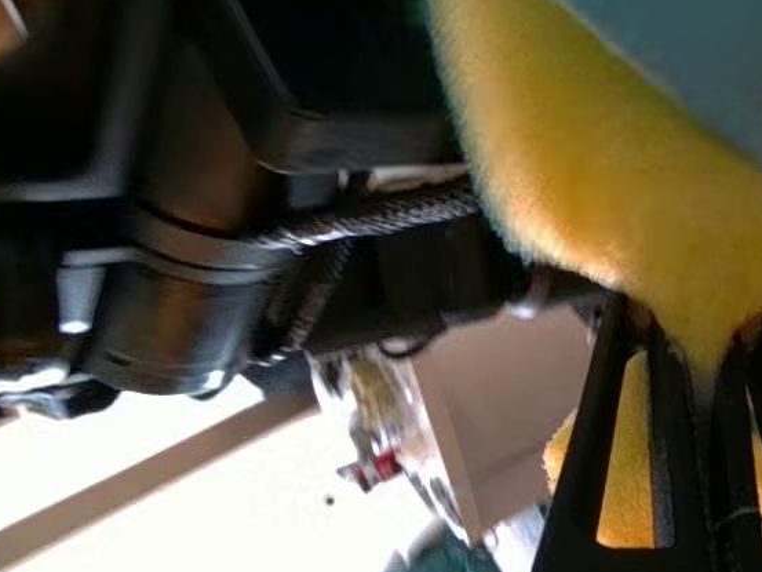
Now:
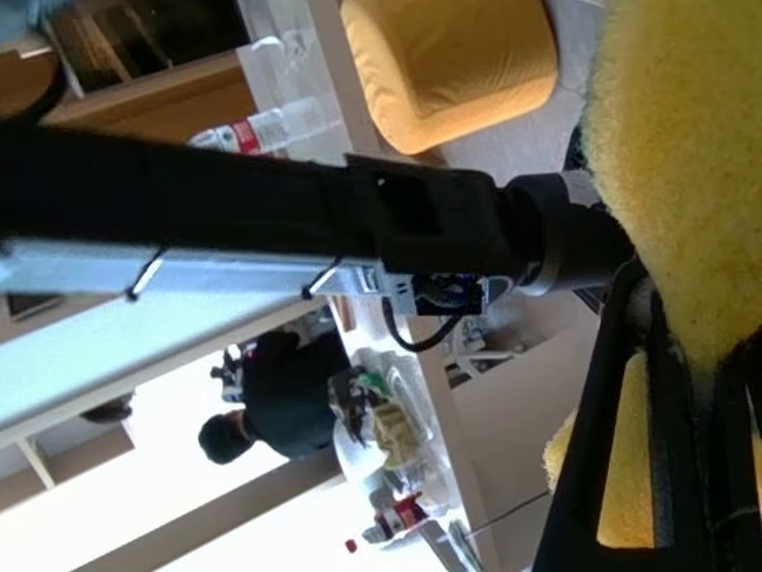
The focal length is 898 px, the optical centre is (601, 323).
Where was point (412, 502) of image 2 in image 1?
[391, 457]
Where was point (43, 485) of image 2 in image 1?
[14, 418]
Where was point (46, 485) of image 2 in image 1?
[17, 418]
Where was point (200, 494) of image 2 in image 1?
[179, 432]
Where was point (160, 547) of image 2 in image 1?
[138, 483]
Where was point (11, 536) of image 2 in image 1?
out of view
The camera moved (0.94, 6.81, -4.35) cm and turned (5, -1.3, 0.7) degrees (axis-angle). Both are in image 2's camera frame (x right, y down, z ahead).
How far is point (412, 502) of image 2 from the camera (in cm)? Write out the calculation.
Match in image 1: (391, 457)
Lens distortion: small
Corrected for the turn = (391, 457) rotated by (-5, 1.3, -0.7) degrees = (411, 540)
Disparity in y = 540 - 502 = 38 px
Pixels from centre = 540 - 323 = 217 px
Depth = (focal length * move down - pixels from centre * move ahead) / disparity = (898 * 6.81 - 217 * (-4.35)) / 38 = (6115.38 - (-943.95)) / 38 = 7059.33 / 38 = 185.8 cm
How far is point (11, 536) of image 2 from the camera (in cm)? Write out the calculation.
Match in image 1: out of view, so can't triangulate
Depth by eye ≈ 358.2 cm
